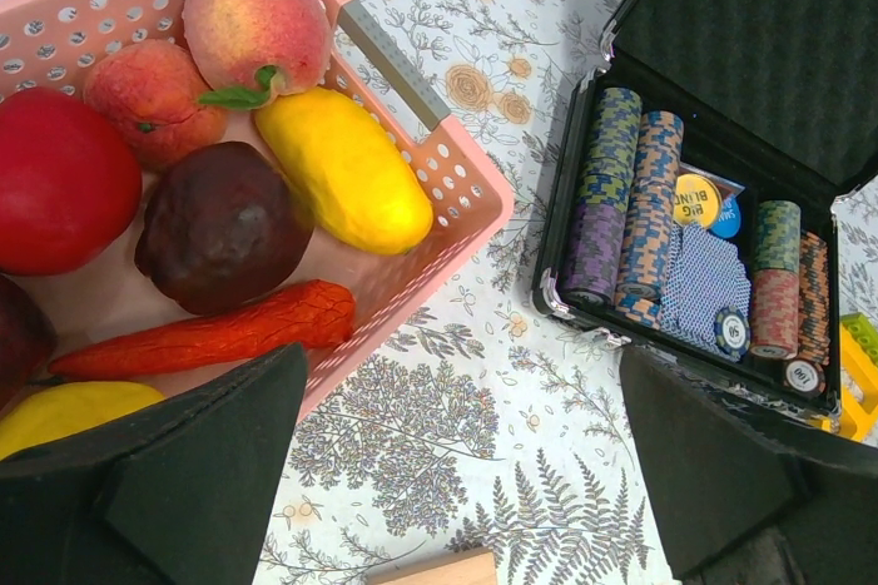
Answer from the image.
Prompt: If a finger tracing straight across the picture must touch the dark plum before the red fruit near (35, 184), does it start from the right or left?
Response: Right.

Prompt: After a horizontal flip of the picture, which one should I tell a viewer is the leftmost, the dark plum or the red fruit near (35, 184)?
Response: The dark plum.

Prompt: From the camera's view, is it false that the orange carrot is to the left of the gripper?
Response: No.

Prompt: Pulling the orange carrot toward the side edge of the photo it's farthest from: left or right?
Response: Right.

